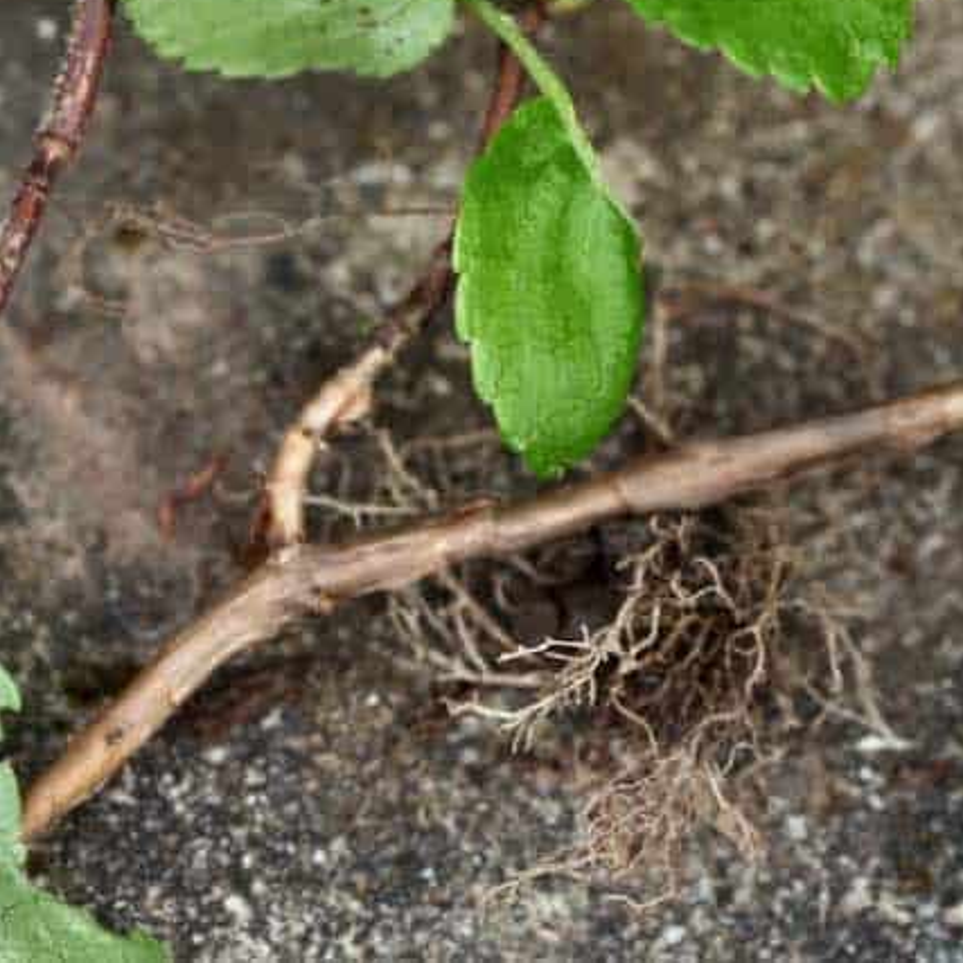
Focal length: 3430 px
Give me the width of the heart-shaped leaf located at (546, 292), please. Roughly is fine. roughly 2 centimetres
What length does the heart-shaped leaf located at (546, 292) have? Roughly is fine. roughly 4 centimetres
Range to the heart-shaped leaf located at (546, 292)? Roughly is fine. roughly 35 centimetres
